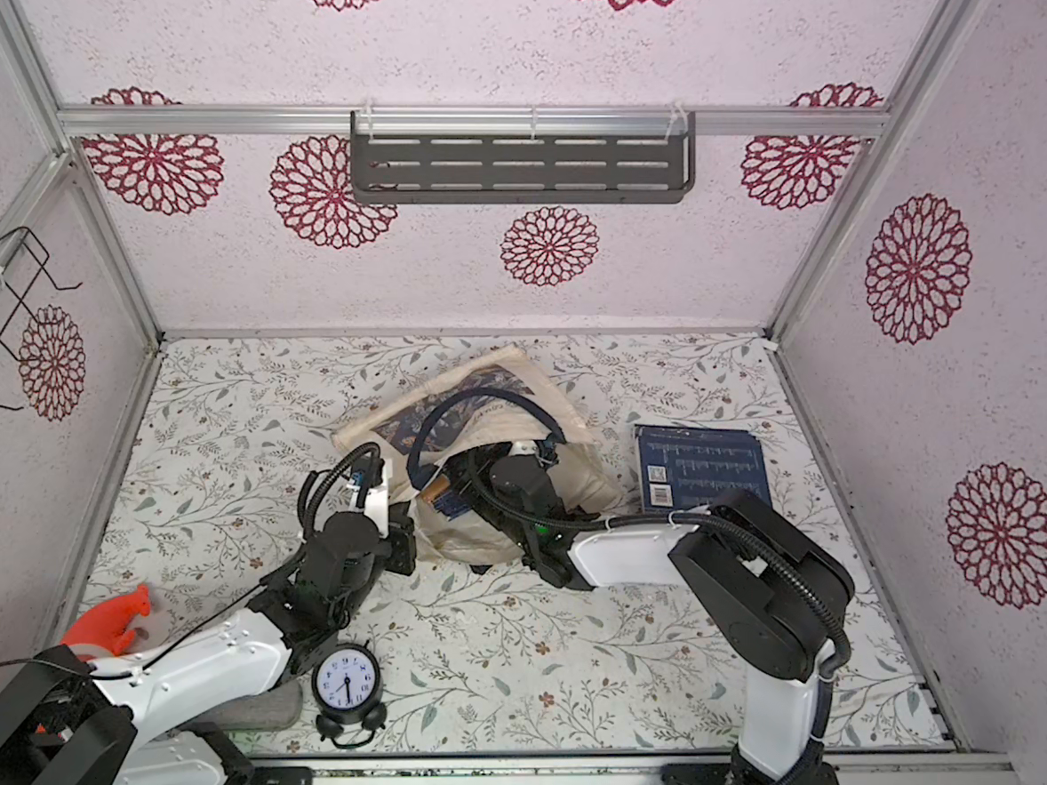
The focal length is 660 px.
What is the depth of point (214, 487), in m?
1.029
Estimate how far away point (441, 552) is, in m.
0.840
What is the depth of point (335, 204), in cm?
107.4
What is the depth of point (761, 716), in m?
0.607
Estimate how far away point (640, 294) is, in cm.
122.3
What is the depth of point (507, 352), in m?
1.062
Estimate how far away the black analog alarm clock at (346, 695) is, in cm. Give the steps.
Endpoints: (313, 698), (380, 692)
True span ≈ 8.3 cm
Apparent span = √((380 − 313)² + (698 − 692)²) = 67 px
Distance from the camera = focal length × true span / apparent span = 660 × 8.3 / 67 = 81.8 cm
